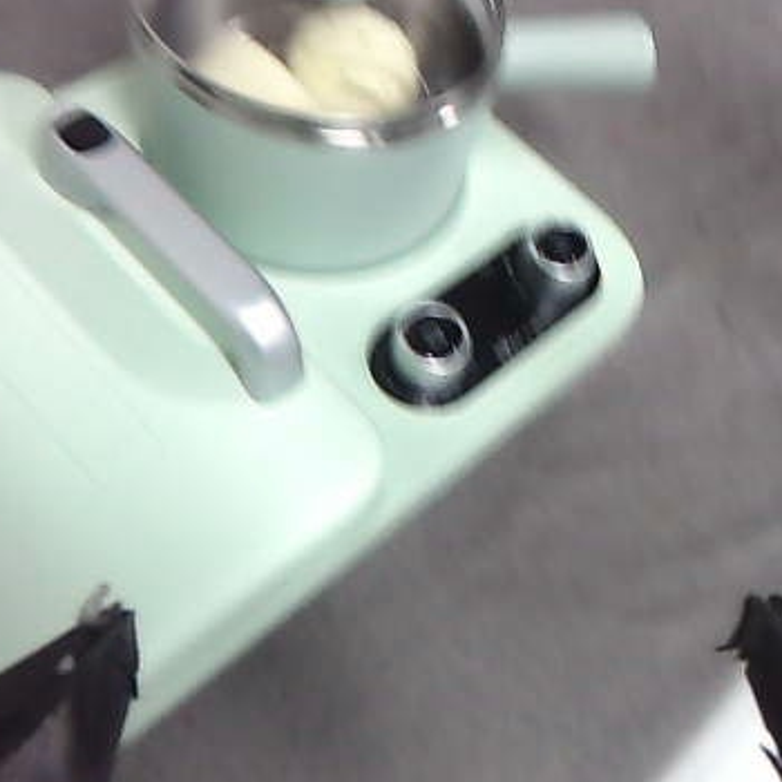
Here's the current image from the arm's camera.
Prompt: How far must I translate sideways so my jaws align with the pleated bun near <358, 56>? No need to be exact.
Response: 4 cm left

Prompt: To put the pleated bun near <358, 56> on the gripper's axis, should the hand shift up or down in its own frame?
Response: up

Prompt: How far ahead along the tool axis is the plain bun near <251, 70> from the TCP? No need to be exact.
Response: about 33 cm

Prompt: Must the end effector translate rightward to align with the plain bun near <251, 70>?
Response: no

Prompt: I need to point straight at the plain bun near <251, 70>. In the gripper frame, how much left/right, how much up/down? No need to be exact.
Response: 8 cm left, then 5 cm up

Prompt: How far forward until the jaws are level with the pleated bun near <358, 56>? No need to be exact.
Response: about 35 cm

